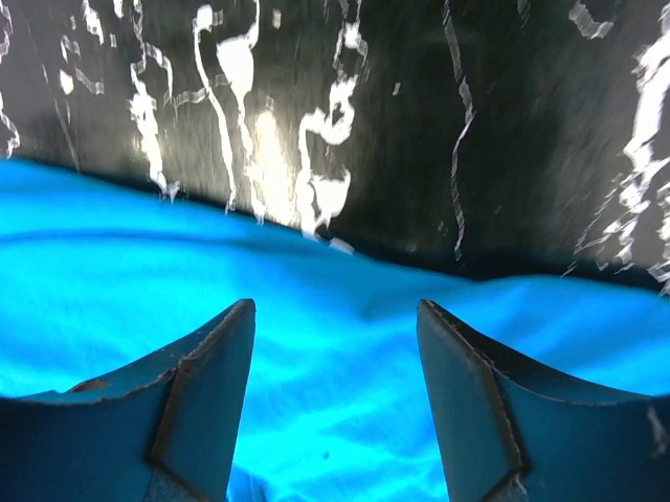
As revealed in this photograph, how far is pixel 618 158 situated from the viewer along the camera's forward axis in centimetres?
14.2

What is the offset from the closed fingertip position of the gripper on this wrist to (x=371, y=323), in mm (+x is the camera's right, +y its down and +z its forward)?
(16, 11, 32)

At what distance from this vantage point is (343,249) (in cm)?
17.8

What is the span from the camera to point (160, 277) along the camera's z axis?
0.633 feet

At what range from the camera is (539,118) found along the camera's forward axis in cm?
14.2

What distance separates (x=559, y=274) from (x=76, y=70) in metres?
0.216

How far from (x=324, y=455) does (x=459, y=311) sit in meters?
0.103

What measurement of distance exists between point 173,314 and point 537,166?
0.173 m

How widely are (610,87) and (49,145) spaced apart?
230 millimetres

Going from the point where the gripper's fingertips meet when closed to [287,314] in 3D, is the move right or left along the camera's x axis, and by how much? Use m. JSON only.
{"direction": "left", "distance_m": 0.022}

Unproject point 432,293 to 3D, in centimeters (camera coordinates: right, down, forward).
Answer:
(3.8, 1.5, 16.6)

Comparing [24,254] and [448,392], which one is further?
[24,254]

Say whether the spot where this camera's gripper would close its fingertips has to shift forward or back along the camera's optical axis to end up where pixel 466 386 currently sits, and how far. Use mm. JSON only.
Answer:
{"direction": "back", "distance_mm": 54}

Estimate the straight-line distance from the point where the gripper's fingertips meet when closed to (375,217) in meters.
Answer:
0.044

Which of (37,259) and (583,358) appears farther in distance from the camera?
(37,259)

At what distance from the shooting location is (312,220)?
17.6 cm

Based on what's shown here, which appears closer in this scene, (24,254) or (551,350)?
(551,350)

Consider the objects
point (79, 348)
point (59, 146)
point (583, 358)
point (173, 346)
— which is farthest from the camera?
point (79, 348)

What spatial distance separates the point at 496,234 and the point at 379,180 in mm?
51

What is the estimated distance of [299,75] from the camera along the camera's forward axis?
0.153 m

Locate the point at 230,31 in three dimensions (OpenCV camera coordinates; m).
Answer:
(-0.040, -0.083, 0.152)

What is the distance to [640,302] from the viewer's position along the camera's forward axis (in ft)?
0.517

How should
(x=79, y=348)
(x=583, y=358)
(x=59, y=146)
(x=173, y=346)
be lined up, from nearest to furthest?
(x=173, y=346) < (x=583, y=358) < (x=59, y=146) < (x=79, y=348)

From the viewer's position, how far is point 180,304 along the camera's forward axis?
0.198 meters

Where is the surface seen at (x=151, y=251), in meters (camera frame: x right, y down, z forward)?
(-0.087, -0.002, 0.189)

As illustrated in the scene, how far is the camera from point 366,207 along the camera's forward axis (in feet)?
0.553

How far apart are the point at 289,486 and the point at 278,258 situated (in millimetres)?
119
